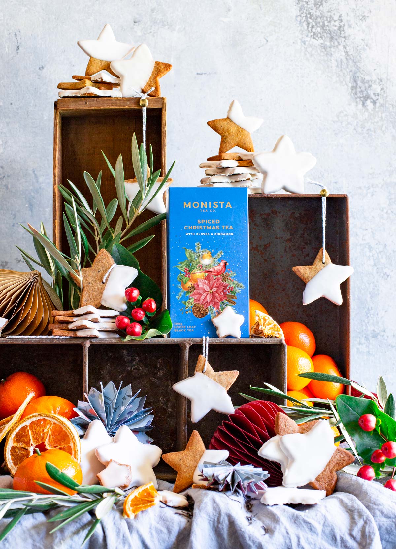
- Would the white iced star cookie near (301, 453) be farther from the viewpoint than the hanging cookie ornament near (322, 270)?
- Nope
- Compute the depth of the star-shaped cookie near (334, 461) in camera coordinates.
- Around 66.0 centimeters
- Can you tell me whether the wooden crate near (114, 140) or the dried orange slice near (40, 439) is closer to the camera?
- The dried orange slice
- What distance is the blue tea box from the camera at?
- Around 75.9 centimeters
